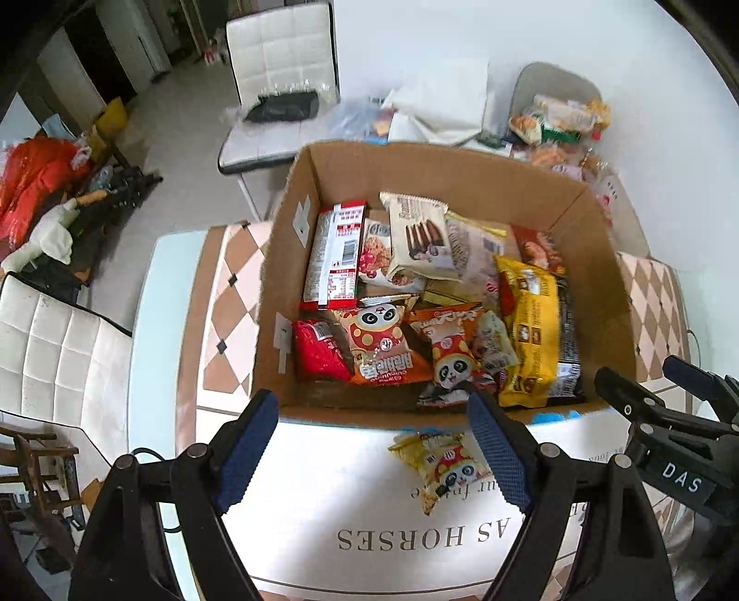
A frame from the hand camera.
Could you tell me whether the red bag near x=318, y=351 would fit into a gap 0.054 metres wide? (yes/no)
Yes
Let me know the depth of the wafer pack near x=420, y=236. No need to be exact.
About 0.27 metres
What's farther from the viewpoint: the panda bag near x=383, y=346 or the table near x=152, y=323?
The table
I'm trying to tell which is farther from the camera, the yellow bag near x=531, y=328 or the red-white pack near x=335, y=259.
The red-white pack
